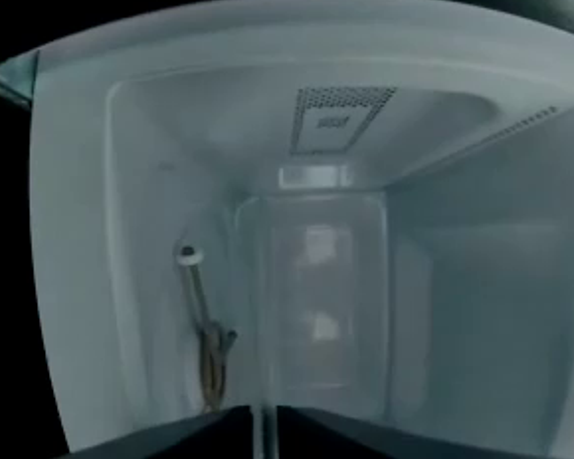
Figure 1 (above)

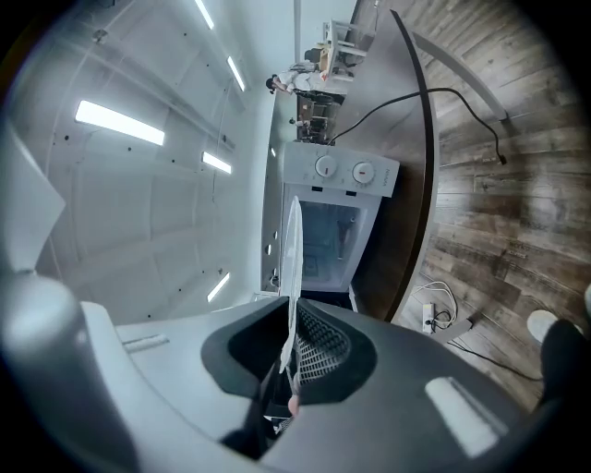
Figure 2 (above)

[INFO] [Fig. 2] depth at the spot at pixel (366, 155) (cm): 23.5
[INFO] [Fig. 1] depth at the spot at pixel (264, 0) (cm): 6.9
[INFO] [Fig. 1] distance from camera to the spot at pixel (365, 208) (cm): 34.9
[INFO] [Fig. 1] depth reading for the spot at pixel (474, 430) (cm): 19.5
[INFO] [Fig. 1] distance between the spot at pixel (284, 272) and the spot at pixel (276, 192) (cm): 9.0
